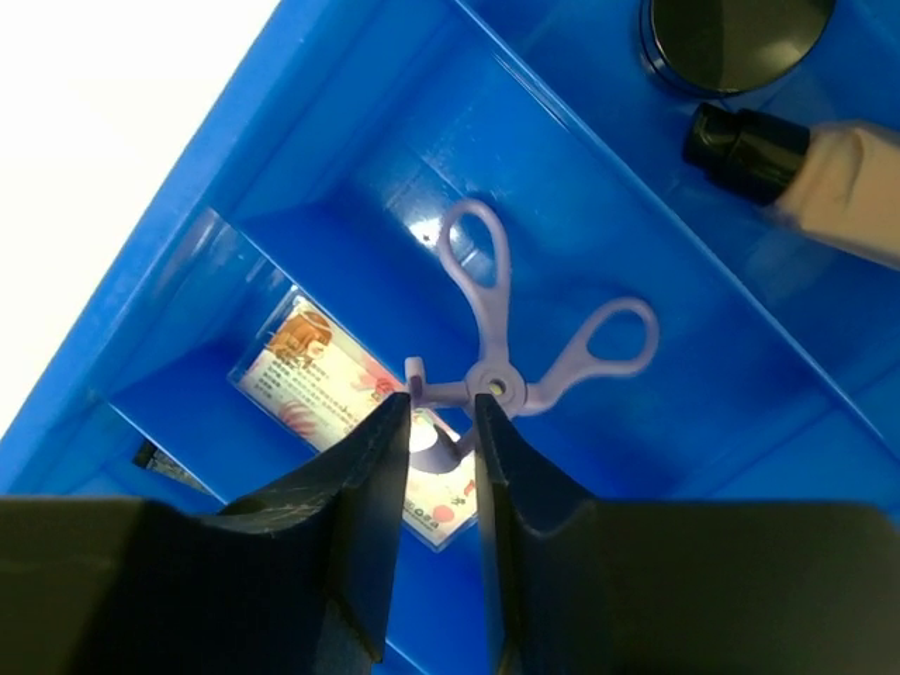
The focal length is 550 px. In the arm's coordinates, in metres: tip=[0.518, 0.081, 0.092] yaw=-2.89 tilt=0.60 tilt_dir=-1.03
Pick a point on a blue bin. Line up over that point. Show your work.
Blue bin: at (367, 113)
Going straight down, the gripper lands at: (447, 393)
Error right in the image: about -0.034 m
Error up in the image: about 0.078 m
Image right, in the arm's axes = (cos(yaw), sin(yaw)) = (cos(-2.89), sin(-2.89)) = (-0.969, -0.249)
Image up, in the arm's axes = (-sin(yaw), cos(yaw)) = (0.249, -0.969)
Move = error right * image right + error up * image up = -0.034 * (-0.969, -0.249) + 0.078 * (0.249, -0.969) = (0.052, -0.067) m
Target = tip + move = (0.518, 0.081) + (0.052, -0.067) = (0.570, 0.014) m
Distance to move = sqrt(0.052^2 + (-0.067)^2) = 0.085 m
Lined up already (within 0.02 m)? 0.085 >= 0.02, so no
